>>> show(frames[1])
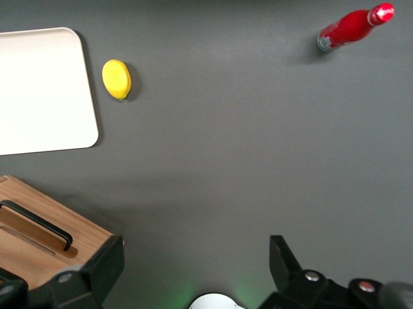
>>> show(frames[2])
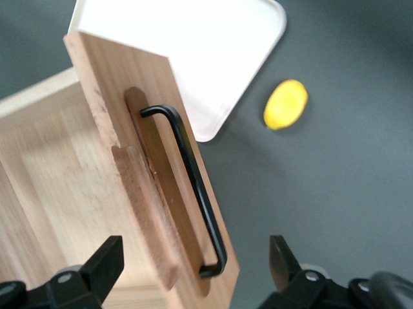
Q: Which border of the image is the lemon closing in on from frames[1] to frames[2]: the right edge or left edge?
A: Right edge
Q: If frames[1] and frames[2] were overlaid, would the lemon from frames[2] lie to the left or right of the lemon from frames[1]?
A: Right
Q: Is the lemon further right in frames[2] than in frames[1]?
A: Yes
